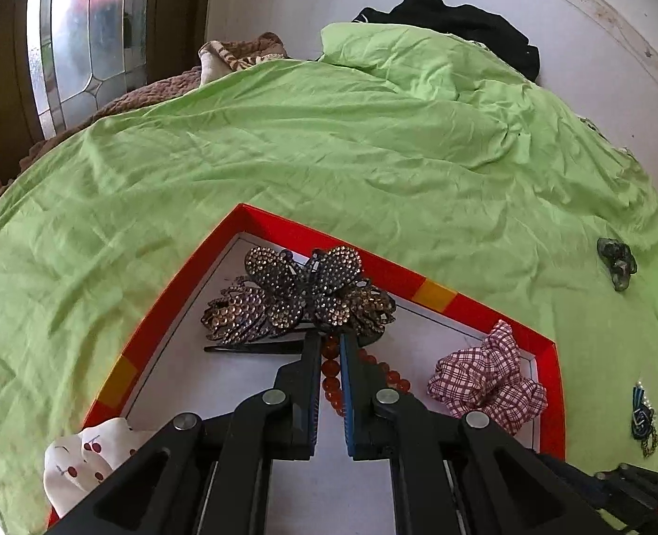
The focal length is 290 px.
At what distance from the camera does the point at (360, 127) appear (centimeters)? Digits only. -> 33
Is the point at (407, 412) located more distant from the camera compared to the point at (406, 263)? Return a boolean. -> False
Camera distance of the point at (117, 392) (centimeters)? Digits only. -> 10
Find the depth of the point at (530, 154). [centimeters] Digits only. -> 38
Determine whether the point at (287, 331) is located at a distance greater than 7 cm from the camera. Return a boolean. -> True
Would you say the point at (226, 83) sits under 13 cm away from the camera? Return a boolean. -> False
